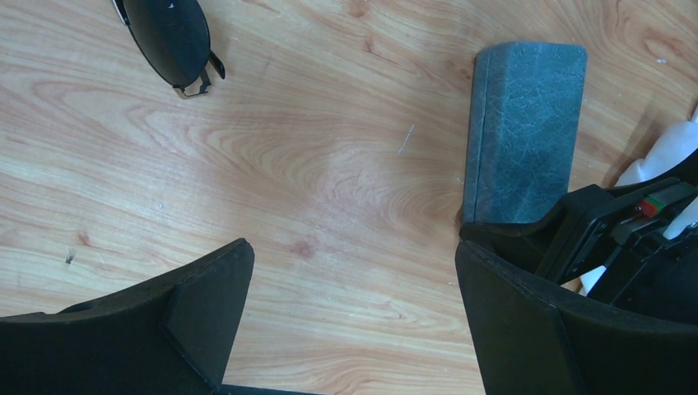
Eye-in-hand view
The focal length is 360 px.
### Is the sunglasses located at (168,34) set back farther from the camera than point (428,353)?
no

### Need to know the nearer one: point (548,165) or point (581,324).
point (581,324)

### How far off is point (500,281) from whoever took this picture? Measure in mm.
103 mm

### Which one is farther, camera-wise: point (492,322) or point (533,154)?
point (533,154)

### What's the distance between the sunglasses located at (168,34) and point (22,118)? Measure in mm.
95 mm

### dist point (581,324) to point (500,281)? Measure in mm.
36 mm

